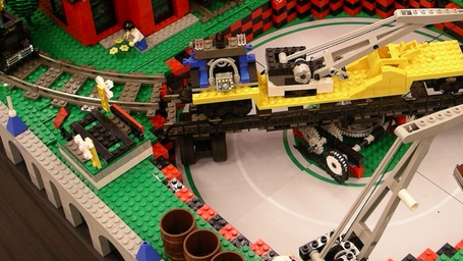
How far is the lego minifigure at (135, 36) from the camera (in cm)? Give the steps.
Opposite edges: (123, 23), (145, 50)
Actual span ≈ 3.8 cm
Apparent span = sqrt((145 - 123)^2 + (50 - 23)^2) = 35 px
Focal length ≈ 870 px
Distance = focal length * actual span / apparent span = 870 * 3.8 / 35 = 94.5 cm
